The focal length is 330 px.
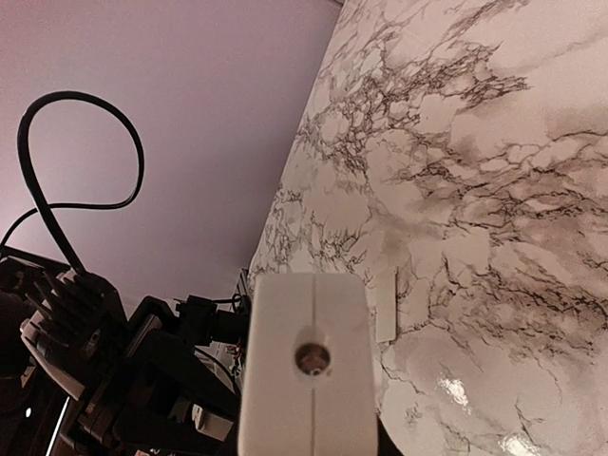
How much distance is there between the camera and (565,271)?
12.5cm

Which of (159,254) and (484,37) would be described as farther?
(159,254)

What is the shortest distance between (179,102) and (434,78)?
0.565m

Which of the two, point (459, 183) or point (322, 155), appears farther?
point (322, 155)

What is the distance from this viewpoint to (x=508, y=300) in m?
0.155

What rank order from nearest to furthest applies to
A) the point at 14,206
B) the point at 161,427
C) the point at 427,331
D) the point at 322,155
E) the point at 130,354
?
the point at 161,427 → the point at 130,354 → the point at 427,331 → the point at 322,155 → the point at 14,206

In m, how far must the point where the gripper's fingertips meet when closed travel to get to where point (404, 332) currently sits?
0.159

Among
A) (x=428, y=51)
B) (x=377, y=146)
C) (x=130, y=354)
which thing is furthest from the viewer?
(x=377, y=146)

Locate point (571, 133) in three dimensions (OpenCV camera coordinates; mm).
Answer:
(154, -52, 134)

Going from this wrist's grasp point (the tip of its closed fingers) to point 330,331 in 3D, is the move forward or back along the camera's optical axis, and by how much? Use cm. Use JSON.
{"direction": "back", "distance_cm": 4.6}

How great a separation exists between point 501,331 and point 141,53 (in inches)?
31.01

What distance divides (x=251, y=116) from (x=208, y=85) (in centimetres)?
12.0

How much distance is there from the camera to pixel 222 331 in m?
0.570

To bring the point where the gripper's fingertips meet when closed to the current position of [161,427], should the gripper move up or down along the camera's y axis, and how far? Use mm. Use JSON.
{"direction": "down", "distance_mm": 43}

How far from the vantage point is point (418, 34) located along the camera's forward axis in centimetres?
31.1

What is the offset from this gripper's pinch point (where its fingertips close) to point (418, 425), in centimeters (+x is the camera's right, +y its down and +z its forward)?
(2.6, -0.4, -3.0)

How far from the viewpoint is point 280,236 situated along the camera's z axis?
0.583 m

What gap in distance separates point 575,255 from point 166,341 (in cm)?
21.4

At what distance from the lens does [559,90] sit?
5.63 inches

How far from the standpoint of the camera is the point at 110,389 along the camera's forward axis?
0.430 ft

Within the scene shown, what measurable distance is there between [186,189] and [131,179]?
0.428ft

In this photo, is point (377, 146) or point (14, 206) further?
point (14, 206)

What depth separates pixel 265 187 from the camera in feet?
2.437

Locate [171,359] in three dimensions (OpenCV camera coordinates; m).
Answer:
(-0.063, 0.068, 0.148)

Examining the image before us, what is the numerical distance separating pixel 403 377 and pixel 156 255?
66.0 centimetres

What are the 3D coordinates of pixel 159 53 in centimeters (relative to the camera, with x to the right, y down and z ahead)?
(-30.8, -38.6, 62.1)

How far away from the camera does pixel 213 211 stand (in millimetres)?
730
